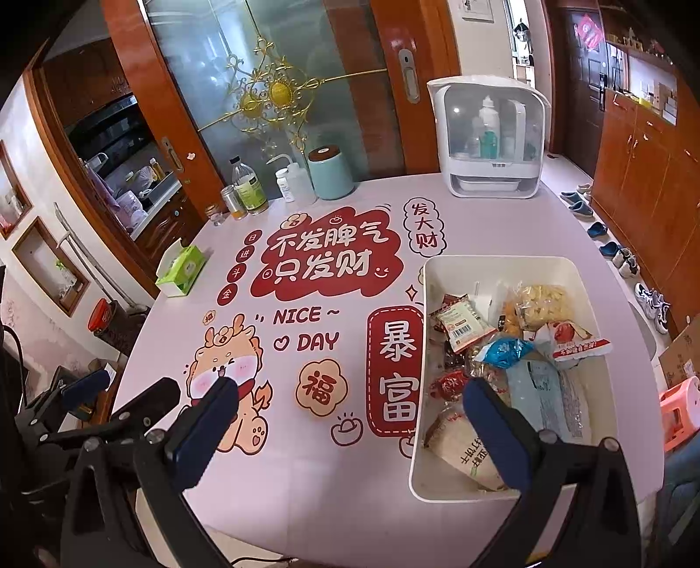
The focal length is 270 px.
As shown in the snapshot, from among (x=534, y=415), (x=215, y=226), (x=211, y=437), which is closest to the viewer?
(x=211, y=437)

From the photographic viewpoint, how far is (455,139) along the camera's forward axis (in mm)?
467

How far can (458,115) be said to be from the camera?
42.9cm

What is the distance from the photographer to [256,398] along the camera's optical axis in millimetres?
382

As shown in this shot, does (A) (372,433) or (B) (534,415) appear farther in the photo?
(A) (372,433)

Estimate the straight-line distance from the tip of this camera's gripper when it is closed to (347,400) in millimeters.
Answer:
245

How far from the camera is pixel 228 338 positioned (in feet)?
1.548

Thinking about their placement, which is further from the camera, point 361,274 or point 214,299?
point 214,299

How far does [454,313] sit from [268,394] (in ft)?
0.986

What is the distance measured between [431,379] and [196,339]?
0.461 metres

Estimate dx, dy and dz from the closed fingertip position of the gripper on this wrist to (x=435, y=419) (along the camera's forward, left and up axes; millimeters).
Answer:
(170, -104, -111)

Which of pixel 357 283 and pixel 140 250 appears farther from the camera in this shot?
pixel 140 250

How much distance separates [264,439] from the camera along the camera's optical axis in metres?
0.337

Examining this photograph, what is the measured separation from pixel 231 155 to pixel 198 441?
877 mm

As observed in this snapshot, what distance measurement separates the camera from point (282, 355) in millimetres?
421

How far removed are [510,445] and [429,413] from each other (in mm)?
257

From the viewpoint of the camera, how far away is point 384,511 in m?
0.246

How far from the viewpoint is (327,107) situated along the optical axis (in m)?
0.593

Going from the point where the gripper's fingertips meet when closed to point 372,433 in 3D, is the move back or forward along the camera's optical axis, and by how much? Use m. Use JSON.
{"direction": "forward", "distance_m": 0.186}

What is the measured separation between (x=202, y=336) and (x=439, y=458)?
1.592 ft

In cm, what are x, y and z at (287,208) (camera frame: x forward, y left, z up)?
(72.7, 18.2, 26.7)

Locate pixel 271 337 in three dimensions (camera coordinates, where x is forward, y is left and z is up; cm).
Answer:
(45.2, 13.9, -6.3)

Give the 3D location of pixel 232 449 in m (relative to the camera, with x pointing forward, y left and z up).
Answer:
(0.334, 0.180, -0.227)

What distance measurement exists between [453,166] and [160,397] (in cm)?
62.1

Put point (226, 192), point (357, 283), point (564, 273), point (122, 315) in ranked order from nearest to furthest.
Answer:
1. point (564, 273)
2. point (357, 283)
3. point (226, 192)
4. point (122, 315)

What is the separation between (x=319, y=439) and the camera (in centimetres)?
32.4

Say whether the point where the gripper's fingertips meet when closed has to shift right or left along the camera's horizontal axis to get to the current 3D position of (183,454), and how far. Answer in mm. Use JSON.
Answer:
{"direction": "left", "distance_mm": 52}
